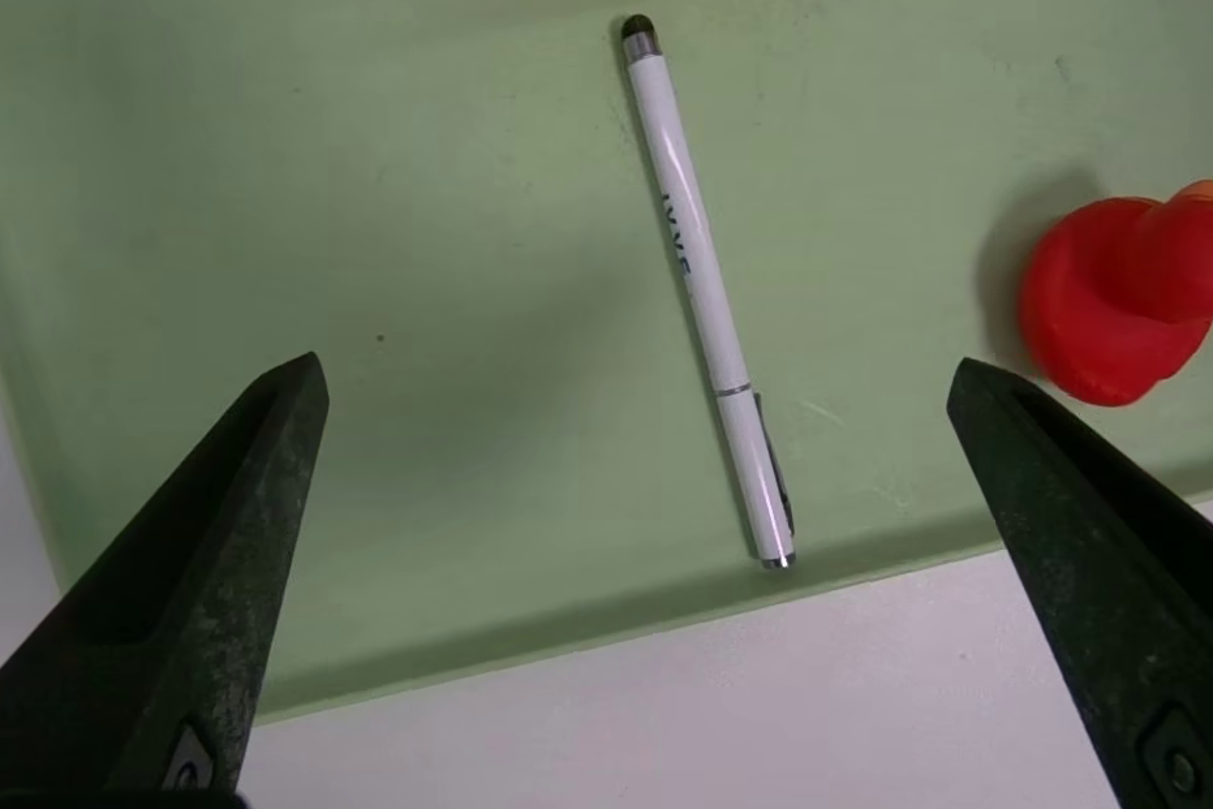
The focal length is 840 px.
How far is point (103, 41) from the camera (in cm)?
19.9
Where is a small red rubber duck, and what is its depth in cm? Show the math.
Position in the image: (1143, 263)
Opposite edges: (1075, 211), (1194, 351)
Size in pixels = √((1194 − 1075)² + (351 − 211)²) = 184 px
Physical size ≈ 4.3 cm
Depth = focal length × physical size / size in pixels = 840 × 4.3 / 184 = 19.6 cm
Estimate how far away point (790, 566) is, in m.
0.218
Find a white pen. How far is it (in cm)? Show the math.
Position in the image: (650, 77)
Opposite edges: (632, 16), (782, 567)
Size in pixels = √((782 − 632)² + (567 − 16)²) = 571 px
Physical size ≈ 13.9 cm
Depth = focal length × physical size / size in pixels = 840 × 13.9 / 571 = 20.4 cm
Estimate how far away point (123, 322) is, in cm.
20.7
